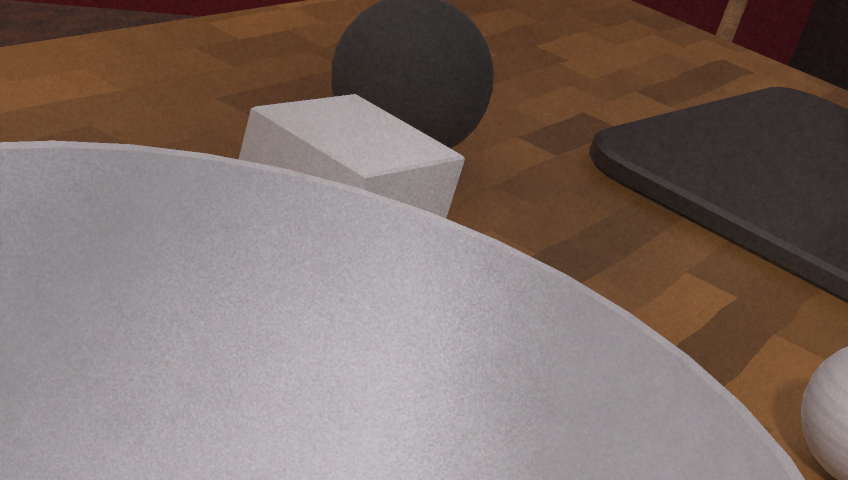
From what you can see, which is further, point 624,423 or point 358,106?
point 358,106

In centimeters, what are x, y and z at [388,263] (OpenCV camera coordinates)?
(-0.8, 0.5, 30.1)

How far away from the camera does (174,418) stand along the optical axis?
0.947ft

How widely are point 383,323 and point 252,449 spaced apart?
38mm

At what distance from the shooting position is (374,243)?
0.300 meters

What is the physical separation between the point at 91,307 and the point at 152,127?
18.1 centimetres

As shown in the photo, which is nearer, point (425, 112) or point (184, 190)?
point (184, 190)

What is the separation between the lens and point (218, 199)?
0.969ft

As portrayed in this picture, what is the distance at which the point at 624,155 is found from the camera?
0.536 meters

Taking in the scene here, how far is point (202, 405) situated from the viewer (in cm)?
29.1

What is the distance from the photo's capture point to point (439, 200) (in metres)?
0.350

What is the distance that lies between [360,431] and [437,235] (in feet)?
0.146

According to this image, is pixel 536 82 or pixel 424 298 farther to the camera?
pixel 536 82

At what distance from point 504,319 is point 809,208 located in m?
0.282

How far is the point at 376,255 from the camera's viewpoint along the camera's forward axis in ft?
0.986

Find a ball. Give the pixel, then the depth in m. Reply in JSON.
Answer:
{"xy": [417, 66], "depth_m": 0.460}

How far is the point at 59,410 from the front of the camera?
0.278 m

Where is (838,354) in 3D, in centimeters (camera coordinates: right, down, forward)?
(10.9, 3.0, 36.9)
